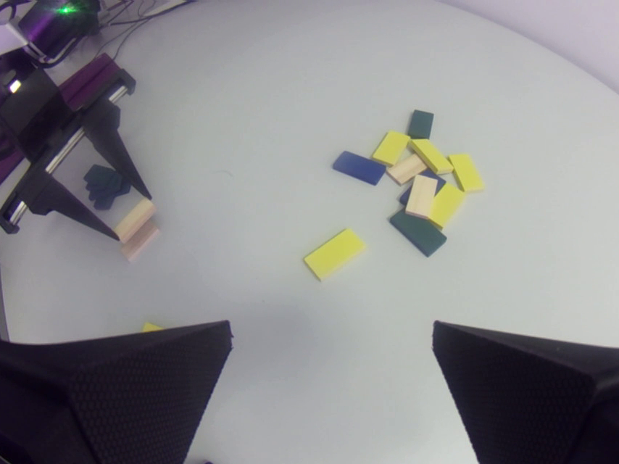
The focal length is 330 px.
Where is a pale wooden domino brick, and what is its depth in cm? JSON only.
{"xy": [424, 183], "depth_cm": 26.0}
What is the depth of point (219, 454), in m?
0.18
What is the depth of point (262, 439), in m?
0.18
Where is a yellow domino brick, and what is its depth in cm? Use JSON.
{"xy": [340, 249], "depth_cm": 24.1}
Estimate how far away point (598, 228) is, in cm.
24.1
